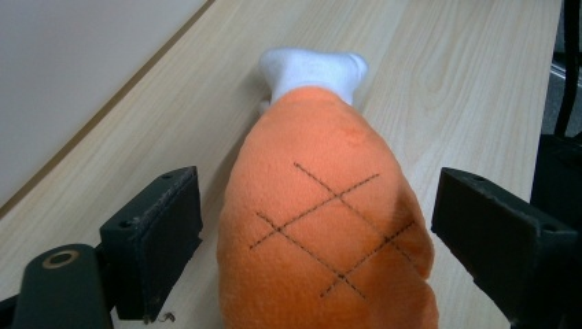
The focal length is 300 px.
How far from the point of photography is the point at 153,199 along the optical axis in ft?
0.237

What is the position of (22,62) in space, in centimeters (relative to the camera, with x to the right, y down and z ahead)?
(-8.8, -3.4, 9.7)

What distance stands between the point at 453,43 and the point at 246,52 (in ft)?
0.450

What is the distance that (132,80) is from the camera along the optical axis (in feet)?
0.495

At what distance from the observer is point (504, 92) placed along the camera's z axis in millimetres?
187

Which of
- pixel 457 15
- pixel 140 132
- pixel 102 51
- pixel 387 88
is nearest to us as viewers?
pixel 102 51

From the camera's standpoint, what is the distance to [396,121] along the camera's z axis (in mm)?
168

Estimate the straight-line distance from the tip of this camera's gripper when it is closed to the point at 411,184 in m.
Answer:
0.068

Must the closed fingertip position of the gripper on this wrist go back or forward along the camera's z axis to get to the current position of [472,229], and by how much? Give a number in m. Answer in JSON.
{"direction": "back", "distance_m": 0.035}

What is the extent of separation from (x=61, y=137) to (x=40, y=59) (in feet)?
0.122

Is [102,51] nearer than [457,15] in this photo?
Yes

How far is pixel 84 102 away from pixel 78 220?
5.2cm

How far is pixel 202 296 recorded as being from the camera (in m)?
0.125

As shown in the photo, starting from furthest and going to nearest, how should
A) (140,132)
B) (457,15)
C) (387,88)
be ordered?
(457,15), (387,88), (140,132)

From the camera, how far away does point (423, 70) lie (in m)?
0.184

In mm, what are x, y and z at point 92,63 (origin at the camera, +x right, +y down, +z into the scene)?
(-81, -41, 122)

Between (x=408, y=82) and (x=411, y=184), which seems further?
(x=408, y=82)

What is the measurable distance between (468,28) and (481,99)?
5.8cm

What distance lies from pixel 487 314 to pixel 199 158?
0.156 meters

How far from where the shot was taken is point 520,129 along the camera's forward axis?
17.9 centimetres

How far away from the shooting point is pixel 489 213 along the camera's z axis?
0.072m

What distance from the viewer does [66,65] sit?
0.111m

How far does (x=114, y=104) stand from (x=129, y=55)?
1.08 inches

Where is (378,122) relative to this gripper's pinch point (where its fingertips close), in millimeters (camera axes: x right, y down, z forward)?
(39, -30, 54)

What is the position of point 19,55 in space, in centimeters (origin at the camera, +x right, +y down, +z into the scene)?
(-8.7, -3.5, 9.5)

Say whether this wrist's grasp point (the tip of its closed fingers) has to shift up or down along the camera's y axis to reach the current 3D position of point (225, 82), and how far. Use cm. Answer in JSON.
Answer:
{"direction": "up", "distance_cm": 5.1}
